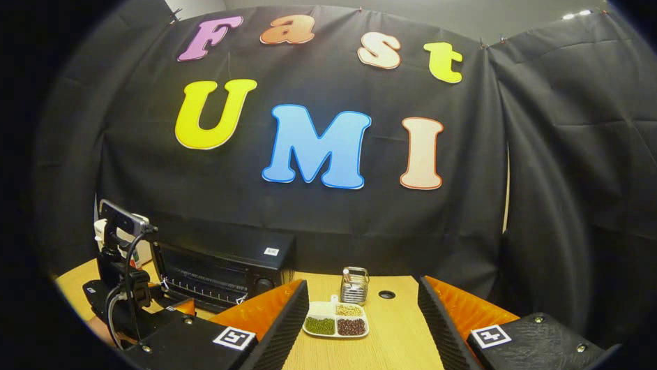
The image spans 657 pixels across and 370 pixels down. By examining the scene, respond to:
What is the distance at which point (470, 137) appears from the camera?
2.380ft

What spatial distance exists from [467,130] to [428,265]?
61.0cm

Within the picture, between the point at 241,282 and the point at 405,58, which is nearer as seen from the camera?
the point at 241,282

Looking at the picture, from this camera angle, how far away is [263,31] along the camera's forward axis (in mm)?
742

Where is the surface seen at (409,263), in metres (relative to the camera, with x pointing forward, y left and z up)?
(0.699, -0.273, -0.313)

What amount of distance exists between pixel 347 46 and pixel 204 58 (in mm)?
633

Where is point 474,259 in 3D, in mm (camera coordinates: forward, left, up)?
(683, -553, -330)

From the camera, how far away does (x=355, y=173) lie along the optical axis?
697mm

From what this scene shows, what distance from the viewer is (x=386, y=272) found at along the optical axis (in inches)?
27.46

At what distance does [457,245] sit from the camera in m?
0.709

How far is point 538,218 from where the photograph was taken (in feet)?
1.686

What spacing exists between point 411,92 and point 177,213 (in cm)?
101.5

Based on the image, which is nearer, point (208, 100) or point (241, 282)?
point (241, 282)

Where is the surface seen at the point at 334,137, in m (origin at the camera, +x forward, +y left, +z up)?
(0.702, -0.017, 0.173)

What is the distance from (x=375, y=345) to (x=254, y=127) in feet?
2.549

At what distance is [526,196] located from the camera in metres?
0.579

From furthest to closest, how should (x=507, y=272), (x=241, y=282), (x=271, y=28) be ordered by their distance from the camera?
(x=271, y=28) > (x=507, y=272) > (x=241, y=282)

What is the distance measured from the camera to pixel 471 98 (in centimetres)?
72.9

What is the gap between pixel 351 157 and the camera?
27.55 inches

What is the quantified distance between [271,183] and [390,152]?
40.2cm

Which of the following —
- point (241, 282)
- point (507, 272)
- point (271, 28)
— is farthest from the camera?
point (271, 28)

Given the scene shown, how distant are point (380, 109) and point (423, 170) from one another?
0.280m
